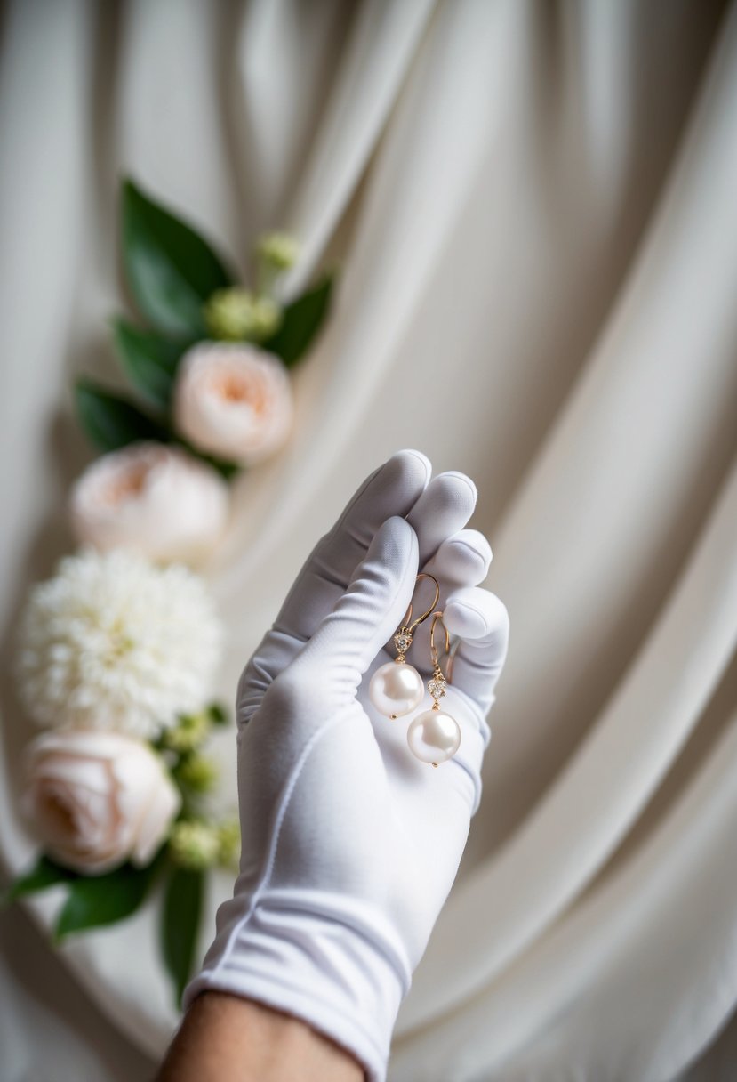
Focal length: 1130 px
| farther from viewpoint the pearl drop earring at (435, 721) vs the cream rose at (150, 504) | The cream rose. |
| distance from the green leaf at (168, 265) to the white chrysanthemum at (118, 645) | 6.9 in. |
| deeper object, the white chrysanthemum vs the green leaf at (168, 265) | The green leaf. |
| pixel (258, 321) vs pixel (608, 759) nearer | Pixel (608, 759). |
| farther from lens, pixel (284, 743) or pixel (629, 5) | Pixel (629, 5). |
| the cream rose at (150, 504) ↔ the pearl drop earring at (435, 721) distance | 7.7 in. |
